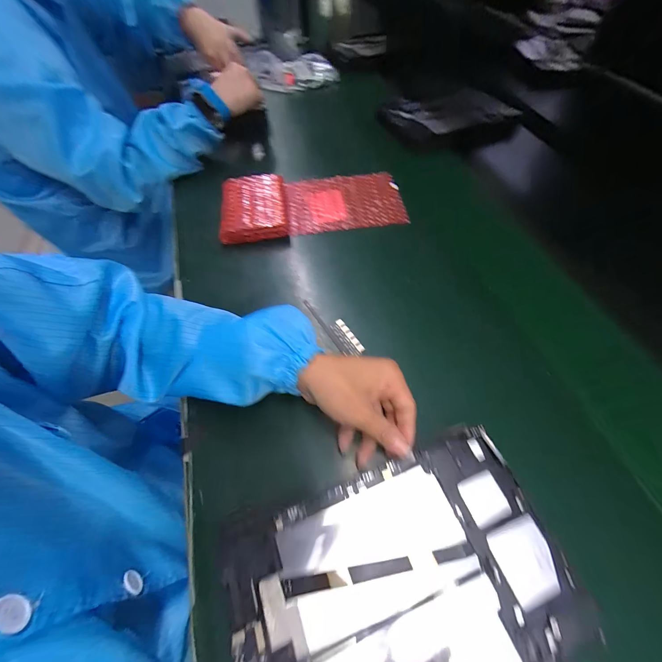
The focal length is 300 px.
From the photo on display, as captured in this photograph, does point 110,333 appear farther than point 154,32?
No

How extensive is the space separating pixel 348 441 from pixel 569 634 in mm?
192

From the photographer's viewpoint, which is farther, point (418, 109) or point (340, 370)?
point (418, 109)

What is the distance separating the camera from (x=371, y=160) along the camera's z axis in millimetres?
687

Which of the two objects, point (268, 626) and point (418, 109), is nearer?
point (268, 626)

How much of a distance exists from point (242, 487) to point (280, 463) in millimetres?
44

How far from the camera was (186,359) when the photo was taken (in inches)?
10.76

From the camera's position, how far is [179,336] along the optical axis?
28.0 cm

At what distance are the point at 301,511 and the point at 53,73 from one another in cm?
63.4

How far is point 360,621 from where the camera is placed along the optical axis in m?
0.210

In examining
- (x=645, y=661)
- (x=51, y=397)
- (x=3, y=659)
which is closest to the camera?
(x=3, y=659)

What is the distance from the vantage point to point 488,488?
0.811ft

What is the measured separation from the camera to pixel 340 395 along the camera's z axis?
0.811 feet

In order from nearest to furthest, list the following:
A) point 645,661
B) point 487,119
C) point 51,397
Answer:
1. point 51,397
2. point 645,661
3. point 487,119

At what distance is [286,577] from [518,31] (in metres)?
1.954

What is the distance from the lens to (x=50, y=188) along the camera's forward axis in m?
0.521

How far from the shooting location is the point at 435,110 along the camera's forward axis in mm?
627

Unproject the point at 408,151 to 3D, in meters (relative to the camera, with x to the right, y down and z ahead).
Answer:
(0.167, -0.385, 0.650)

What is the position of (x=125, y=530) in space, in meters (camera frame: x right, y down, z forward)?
(-0.184, 0.181, 0.267)

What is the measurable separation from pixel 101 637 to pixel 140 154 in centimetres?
57.7

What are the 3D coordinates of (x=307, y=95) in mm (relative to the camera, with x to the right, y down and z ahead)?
(-56, -555, 717)

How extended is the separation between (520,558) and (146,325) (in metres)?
0.371

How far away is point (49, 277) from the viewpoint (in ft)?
0.792
